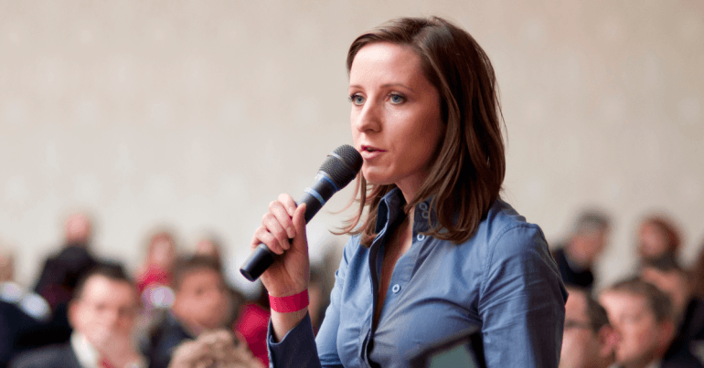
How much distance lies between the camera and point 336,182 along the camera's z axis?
7.79ft

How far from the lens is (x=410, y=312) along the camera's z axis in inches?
83.0

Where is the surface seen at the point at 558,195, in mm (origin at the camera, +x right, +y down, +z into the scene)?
(2025, 117, 13539)

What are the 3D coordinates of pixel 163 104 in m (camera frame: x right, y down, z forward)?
(-1.98, -0.83, 14.45)

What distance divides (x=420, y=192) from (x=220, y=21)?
12.3 metres

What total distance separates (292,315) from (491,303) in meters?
0.48

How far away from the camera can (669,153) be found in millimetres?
13516

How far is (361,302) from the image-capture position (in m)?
2.32

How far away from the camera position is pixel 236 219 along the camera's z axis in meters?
14.1

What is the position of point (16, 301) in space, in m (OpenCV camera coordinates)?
(-1.76, 0.62, 7.25)

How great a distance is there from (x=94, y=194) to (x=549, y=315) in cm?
1276

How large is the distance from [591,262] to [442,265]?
8.20 m

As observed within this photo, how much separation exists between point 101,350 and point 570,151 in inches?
327

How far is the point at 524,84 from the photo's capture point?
13703 millimetres

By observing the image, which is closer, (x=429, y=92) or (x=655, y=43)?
(x=429, y=92)

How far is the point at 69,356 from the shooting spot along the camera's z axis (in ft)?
19.2

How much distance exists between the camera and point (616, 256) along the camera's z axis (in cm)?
1325

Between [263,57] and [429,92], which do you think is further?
[263,57]

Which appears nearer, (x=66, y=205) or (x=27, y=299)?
(x=27, y=299)

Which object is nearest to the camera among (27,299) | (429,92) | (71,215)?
(429,92)

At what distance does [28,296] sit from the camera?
7.66 m

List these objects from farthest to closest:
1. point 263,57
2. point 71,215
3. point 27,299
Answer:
point 263,57 → point 71,215 → point 27,299

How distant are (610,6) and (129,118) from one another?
5071 mm
